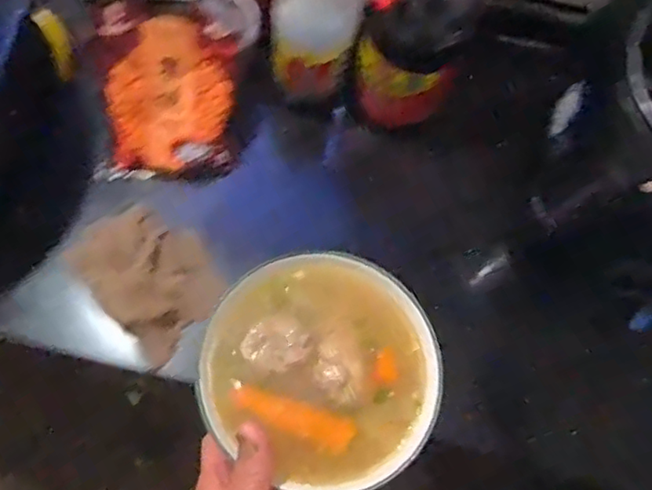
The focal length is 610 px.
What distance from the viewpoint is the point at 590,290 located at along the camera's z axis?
26.55 inches

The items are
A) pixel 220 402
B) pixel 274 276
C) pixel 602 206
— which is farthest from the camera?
pixel 602 206

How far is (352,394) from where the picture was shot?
359mm

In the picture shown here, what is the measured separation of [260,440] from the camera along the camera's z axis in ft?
1.017

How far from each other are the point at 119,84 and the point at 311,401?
0.434 metres

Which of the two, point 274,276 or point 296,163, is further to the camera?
point 296,163

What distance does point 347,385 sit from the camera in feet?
1.182

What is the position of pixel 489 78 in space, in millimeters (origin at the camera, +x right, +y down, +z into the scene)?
(172, -176, 690)

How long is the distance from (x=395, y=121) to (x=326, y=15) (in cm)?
15.1

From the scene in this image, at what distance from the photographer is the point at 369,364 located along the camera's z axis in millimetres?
363

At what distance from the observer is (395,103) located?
0.728 meters

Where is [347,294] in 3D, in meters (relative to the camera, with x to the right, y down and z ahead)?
(0.013, 0.031, 0.373)

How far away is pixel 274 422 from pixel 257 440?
0.049 metres

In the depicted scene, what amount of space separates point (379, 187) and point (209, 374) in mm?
475

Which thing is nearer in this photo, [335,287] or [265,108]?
[335,287]

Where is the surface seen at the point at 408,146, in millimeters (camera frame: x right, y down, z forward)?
(96, -115, 752)

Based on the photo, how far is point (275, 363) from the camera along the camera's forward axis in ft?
1.179

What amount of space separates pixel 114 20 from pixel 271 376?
0.421m

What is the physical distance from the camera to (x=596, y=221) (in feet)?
2.156

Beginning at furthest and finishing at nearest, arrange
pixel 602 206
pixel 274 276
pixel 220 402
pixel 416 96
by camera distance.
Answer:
1. pixel 416 96
2. pixel 602 206
3. pixel 274 276
4. pixel 220 402

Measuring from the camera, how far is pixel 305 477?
366 mm

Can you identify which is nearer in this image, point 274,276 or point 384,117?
point 274,276

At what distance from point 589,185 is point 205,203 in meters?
0.437
